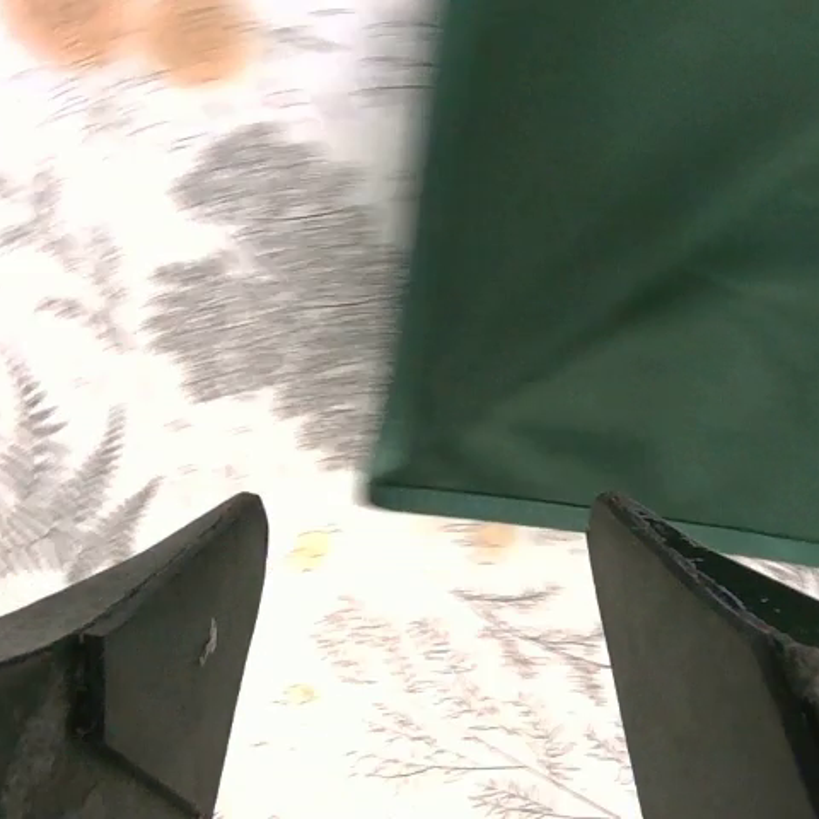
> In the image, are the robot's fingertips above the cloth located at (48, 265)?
no
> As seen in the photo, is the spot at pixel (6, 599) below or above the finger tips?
below
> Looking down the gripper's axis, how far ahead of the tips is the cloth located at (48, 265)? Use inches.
4.4
